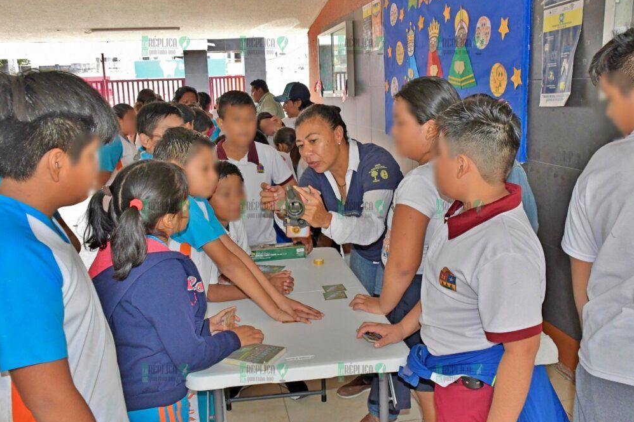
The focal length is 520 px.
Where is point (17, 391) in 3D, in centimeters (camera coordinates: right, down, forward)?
(-51, 31, 87)

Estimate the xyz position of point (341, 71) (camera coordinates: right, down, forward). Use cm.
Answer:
(33, -192, 711)

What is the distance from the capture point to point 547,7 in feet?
8.56

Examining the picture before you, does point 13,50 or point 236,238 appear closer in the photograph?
point 236,238

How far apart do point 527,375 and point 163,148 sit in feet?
4.42

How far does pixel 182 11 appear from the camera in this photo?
27.1ft

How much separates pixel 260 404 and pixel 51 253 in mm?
1985

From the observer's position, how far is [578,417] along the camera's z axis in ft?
4.40

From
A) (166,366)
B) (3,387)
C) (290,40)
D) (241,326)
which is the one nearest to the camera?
(3,387)

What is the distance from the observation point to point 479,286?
114cm

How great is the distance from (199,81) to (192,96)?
8.04m

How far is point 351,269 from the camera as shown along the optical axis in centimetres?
239

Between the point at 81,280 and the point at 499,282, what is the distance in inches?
32.8

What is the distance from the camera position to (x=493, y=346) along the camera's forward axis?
1.24m

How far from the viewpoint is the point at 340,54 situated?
7057mm

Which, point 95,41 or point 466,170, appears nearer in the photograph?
point 466,170

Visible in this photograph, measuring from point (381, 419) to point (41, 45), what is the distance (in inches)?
493

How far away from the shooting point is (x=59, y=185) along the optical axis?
88 centimetres

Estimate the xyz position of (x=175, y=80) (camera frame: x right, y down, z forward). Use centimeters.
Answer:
(-420, -389, 1535)

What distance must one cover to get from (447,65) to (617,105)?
8.63ft

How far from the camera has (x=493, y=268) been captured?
1.12m

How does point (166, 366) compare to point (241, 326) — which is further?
point (241, 326)

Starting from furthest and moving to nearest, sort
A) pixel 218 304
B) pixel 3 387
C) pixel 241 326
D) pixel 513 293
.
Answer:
pixel 218 304
pixel 241 326
pixel 513 293
pixel 3 387
